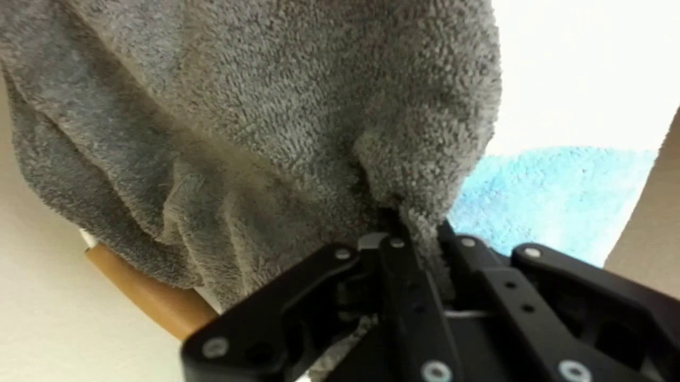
Query: Depth comparison between the point at (275, 60) and the point at (256, 319): which is farther? Format: JSON
Result: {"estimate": "point at (275, 60)"}
Query: What's the depth of the point at (121, 353) in this frame? Report lengths in m. Format: JSON
Result: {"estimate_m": 0.601}
Query: Is the point at (243, 361) more distant from the camera than 0.2 meters? Format: JSON
Result: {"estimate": false}
Query: I'd like the distance from the camera to the point at (238, 329). Report lengths in m. Format: JSON
Result: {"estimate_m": 0.089}
Query: Tell me how far into the scene the point at (333, 51) sits, measured from the camera. Report lengths in m. Format: JSON
Result: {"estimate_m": 0.157}
Query: Is the point at (138, 190) nearer than 0.13 meters to the camera or not? Format: JSON
Result: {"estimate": false}
